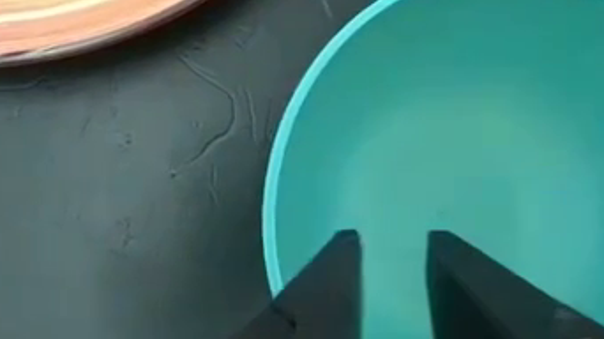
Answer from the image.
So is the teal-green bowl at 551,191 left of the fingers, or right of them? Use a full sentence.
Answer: The teal-green bowl at 551,191 lies to the gripper's right.
